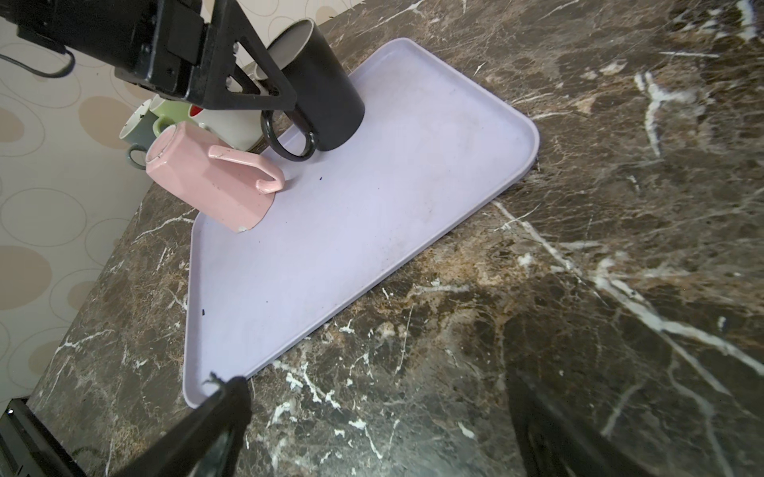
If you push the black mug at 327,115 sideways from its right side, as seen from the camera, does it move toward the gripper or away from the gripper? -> away from the gripper
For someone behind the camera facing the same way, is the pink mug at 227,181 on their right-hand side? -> no
